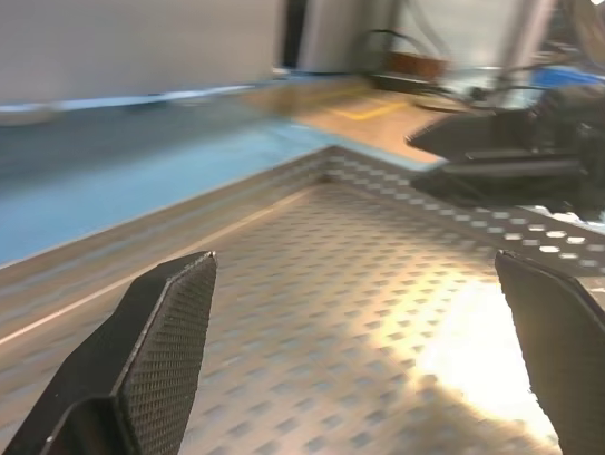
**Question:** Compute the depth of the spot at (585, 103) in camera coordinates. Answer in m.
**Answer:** Around 0.226 meters

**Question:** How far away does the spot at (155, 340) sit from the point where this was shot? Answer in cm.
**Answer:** Around 6.9 centimeters

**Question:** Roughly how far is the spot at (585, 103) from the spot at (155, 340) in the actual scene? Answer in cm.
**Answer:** Around 24.9 centimeters

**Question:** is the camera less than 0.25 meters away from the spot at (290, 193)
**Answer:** No

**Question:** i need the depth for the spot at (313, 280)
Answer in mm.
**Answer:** Around 288 millimeters

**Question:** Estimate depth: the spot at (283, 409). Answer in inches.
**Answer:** Around 7.7 inches

